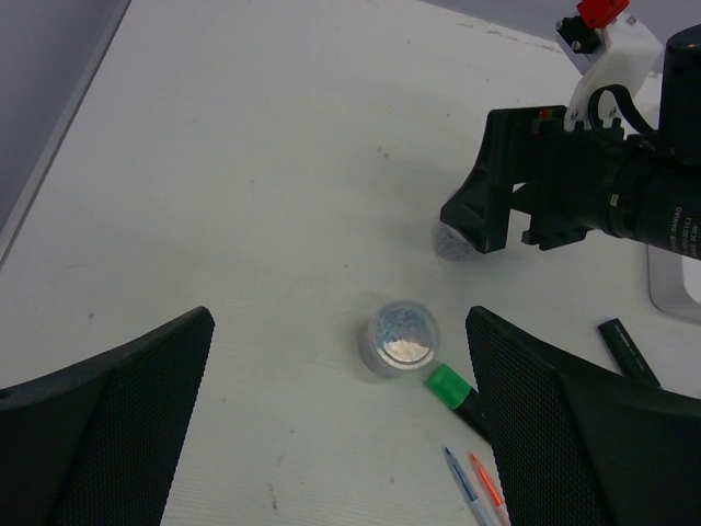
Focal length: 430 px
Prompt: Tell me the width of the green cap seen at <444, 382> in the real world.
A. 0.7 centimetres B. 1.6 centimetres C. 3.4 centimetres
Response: C

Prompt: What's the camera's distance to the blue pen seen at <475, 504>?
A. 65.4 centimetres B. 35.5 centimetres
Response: B

